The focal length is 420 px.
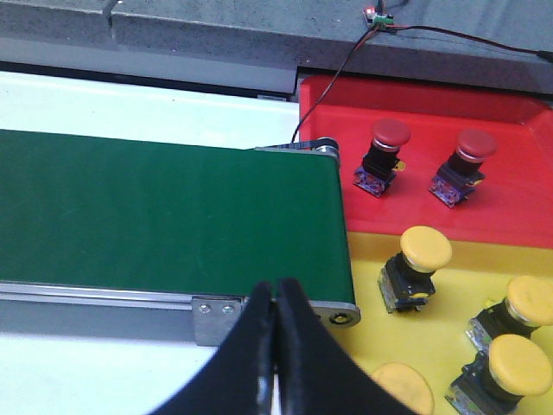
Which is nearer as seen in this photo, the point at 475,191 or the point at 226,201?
the point at 226,201

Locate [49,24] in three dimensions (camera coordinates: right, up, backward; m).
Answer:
(-0.255, 0.197, -0.489)

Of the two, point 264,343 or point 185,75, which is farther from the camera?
point 185,75

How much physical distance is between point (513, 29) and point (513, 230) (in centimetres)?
28.1

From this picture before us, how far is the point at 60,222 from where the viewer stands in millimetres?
310

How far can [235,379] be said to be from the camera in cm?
7.0

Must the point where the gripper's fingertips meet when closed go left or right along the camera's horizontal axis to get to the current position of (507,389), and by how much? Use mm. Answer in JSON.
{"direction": "right", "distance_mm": 137}

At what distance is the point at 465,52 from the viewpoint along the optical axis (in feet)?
1.619

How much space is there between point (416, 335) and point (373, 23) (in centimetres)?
35.3

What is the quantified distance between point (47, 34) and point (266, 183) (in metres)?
0.345

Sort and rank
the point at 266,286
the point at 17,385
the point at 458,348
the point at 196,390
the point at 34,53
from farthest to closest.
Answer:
1. the point at 34,53
2. the point at 458,348
3. the point at 17,385
4. the point at 266,286
5. the point at 196,390

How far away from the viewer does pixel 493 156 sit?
513 millimetres

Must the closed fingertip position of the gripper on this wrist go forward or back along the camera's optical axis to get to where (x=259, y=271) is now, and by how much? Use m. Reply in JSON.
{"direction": "forward", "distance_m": 0.181}

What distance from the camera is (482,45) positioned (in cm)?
50.5

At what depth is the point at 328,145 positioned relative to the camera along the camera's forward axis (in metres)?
0.396

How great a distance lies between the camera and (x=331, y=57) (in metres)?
0.503

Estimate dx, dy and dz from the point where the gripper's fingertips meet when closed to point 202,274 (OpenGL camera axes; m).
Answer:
(-0.052, -0.021, -0.175)

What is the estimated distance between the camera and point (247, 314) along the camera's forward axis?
93 mm

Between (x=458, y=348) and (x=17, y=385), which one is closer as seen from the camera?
(x=17, y=385)

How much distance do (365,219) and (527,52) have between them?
28.9 cm

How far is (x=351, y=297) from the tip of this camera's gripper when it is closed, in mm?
184

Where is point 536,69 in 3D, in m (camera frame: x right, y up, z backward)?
(0.306, 0.149, -0.501)

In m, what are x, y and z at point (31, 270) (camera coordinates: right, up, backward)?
(-0.159, -0.048, -0.282)

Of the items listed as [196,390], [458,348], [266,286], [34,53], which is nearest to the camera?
[196,390]

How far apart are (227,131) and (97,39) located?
0.608 ft

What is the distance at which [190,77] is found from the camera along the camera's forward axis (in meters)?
0.552

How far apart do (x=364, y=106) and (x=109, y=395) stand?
43.2cm
